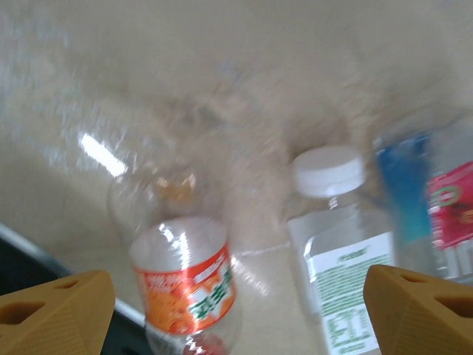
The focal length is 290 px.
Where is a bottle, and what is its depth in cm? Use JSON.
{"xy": [166, 211], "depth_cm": 19.8}
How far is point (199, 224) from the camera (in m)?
0.159
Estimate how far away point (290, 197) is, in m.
0.206
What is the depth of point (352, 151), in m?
0.168
